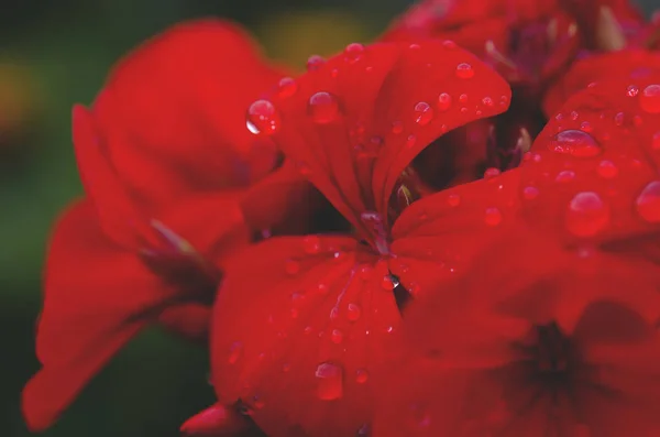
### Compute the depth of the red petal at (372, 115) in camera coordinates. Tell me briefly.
Roughly 9 cm from the viewpoint.

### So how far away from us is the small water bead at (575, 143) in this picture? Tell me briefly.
About 8 cm from the camera.

